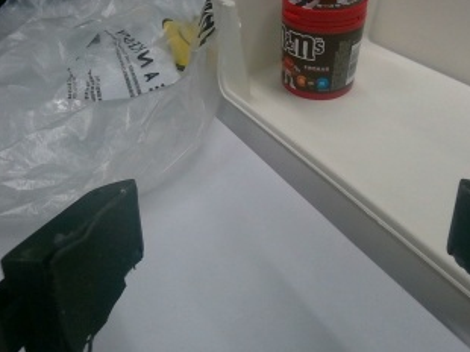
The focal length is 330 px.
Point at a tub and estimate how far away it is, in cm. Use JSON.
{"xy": [323, 41], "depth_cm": 23.9}
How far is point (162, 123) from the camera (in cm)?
20.1
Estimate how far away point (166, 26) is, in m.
0.35
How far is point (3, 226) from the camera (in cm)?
19.2
